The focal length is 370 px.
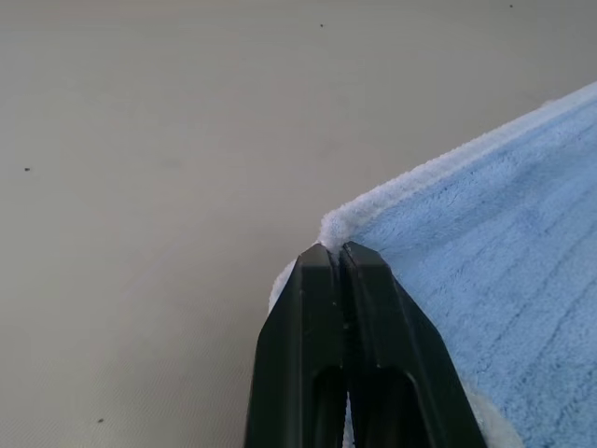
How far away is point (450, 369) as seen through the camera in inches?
2.39

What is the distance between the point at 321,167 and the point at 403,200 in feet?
0.33

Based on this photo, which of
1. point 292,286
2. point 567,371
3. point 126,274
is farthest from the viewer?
point 126,274

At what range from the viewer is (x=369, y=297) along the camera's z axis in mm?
69

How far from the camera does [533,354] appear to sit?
0.10 metres

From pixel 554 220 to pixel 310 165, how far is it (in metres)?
0.11

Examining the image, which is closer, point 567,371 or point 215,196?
point 567,371

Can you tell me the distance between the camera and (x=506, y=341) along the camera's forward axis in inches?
4.18

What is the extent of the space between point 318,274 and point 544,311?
84mm

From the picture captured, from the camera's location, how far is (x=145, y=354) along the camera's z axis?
123mm

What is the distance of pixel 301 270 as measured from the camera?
78 millimetres

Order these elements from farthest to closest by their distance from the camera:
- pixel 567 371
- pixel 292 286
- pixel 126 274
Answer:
pixel 126 274
pixel 567 371
pixel 292 286

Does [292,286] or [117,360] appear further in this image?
[117,360]

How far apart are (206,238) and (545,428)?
13.0cm

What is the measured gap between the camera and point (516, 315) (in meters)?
0.11

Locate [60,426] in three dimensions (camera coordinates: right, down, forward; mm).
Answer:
(-71, 60, 108)

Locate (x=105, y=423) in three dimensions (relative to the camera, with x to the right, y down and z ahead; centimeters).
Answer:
(-5.8, 6.0, 10.9)

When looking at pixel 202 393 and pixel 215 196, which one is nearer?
pixel 202 393

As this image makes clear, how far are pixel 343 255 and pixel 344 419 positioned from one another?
0.118 feet

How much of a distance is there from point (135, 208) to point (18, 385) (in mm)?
81

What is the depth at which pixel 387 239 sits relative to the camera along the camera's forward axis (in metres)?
0.10

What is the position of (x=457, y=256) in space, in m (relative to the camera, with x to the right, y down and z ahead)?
(0.050, 0.010, 0.117)

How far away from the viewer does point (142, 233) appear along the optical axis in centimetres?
15.9
